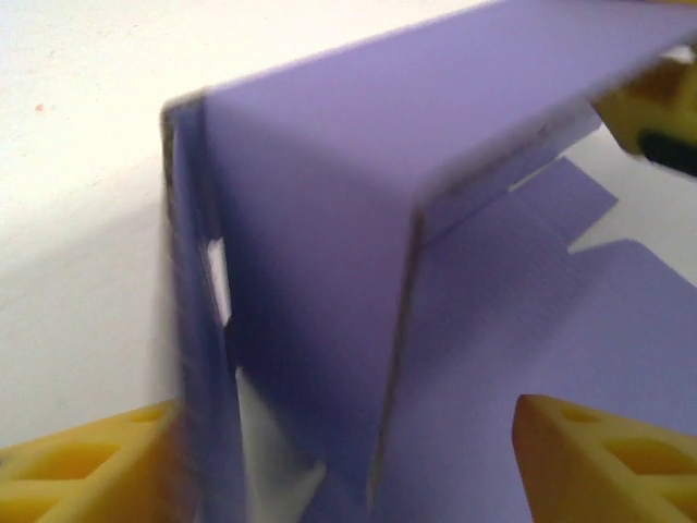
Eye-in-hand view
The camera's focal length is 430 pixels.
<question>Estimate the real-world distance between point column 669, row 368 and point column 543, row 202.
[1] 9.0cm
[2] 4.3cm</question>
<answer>[1] 9.0cm</answer>
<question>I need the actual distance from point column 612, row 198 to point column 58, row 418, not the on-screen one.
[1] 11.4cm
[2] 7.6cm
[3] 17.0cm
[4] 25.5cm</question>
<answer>[4] 25.5cm</answer>
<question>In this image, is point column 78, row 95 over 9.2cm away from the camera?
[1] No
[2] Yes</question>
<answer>[2] Yes</answer>
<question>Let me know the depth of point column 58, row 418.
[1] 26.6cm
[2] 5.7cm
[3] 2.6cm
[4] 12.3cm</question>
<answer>[4] 12.3cm</answer>
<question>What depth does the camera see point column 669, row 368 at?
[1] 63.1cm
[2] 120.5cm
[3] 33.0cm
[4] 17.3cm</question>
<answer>[4] 17.3cm</answer>
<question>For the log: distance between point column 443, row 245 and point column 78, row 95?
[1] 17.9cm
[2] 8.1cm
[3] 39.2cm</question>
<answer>[1] 17.9cm</answer>
